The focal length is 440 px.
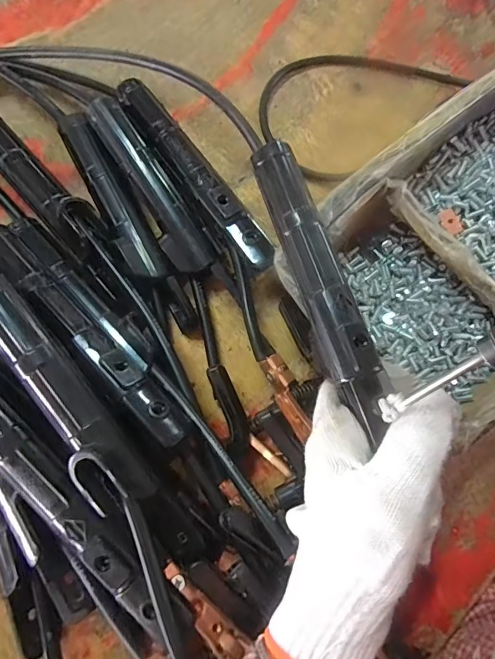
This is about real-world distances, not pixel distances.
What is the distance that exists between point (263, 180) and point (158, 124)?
122 millimetres

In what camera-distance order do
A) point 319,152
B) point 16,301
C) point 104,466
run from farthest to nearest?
point 319,152, point 16,301, point 104,466

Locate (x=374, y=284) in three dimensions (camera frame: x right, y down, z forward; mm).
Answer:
(94, -34, 319)

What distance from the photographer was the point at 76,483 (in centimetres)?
24.5

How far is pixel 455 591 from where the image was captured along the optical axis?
0.965 ft

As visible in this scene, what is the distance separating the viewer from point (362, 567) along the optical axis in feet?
0.630

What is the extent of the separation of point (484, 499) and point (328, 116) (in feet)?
1.060

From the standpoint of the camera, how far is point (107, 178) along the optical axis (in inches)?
13.13

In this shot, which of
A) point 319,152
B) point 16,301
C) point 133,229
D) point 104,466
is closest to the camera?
point 104,466

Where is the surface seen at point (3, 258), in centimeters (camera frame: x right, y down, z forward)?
(-16.0, -4.8, 29.7)

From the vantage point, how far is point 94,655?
299mm

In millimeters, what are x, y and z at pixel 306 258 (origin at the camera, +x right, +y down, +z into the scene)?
(35, -42, 256)

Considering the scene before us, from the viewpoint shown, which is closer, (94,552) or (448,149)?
(94,552)

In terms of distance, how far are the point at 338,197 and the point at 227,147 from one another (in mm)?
124

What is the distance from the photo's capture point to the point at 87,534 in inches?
9.57

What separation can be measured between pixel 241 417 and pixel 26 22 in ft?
1.319

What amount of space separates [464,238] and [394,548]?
0.235m

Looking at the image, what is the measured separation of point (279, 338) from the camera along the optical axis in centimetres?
33.1

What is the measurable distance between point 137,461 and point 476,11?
18.71 inches

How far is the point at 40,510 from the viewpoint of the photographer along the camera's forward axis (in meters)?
0.250

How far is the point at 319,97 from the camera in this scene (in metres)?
0.371

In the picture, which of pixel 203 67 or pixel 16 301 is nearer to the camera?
pixel 16 301
